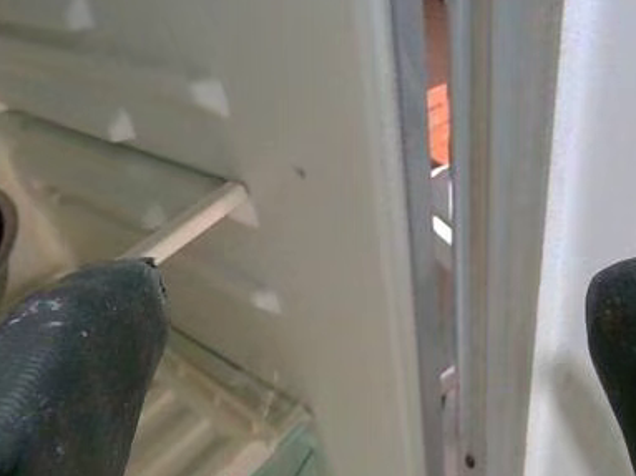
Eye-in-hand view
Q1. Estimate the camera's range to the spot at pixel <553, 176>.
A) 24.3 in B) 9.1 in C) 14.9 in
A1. B)

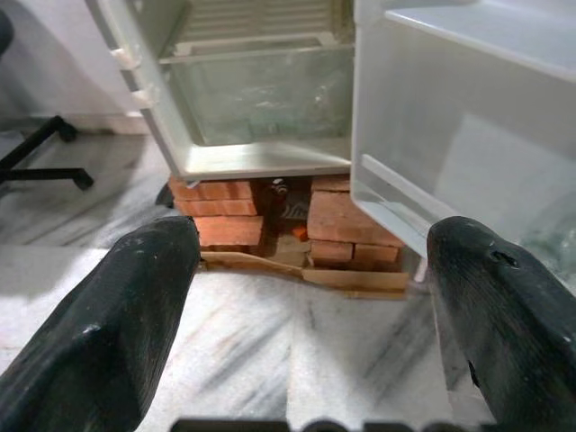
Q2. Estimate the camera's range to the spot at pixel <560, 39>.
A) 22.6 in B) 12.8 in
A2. B)

